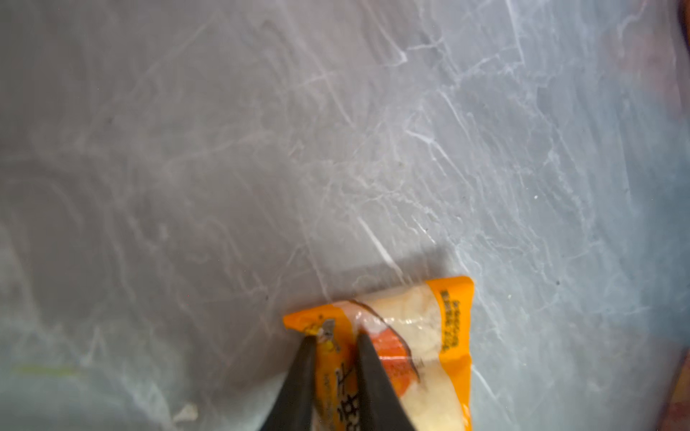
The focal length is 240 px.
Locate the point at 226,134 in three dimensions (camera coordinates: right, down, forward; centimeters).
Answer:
(-3.8, -2.5, 8.4)

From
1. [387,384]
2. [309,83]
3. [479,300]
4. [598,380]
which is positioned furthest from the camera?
[598,380]

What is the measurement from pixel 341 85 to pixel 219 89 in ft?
0.147

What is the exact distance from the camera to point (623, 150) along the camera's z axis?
15.2cm

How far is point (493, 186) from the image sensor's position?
0.122 meters

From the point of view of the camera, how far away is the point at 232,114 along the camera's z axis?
0.085 metres

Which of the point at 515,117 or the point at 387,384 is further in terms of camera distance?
the point at 515,117

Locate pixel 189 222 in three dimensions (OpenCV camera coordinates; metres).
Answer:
(-0.050, 0.004, 0.083)

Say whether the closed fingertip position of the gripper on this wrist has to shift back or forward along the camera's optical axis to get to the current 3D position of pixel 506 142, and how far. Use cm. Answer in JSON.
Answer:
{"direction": "forward", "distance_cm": 2.9}

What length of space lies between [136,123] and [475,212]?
0.141 metres

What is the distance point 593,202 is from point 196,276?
21.5cm

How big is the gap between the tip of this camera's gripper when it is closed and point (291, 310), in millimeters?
22

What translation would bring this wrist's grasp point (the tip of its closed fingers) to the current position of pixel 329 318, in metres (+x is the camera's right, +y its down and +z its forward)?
(-0.002, -0.014, -0.005)

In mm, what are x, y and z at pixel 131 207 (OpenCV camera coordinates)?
(-66, -1, 78)

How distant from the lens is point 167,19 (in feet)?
0.254

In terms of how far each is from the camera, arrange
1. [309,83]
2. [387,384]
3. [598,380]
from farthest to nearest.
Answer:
[598,380] → [309,83] → [387,384]

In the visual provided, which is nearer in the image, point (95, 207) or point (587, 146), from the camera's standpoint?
point (95, 207)

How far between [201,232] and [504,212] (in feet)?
0.459

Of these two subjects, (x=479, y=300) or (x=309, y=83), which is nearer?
(x=309, y=83)

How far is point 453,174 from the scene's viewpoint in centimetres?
11.4

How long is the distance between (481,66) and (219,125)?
120 mm

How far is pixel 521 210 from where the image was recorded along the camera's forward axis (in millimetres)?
129

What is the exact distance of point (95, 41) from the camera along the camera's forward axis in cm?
7.2

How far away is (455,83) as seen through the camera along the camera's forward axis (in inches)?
4.38

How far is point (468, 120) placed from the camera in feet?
0.377

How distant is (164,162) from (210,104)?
0.023 meters

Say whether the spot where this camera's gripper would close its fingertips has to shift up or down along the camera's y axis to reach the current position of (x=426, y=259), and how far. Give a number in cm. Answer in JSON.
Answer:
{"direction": "up", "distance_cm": 3.0}
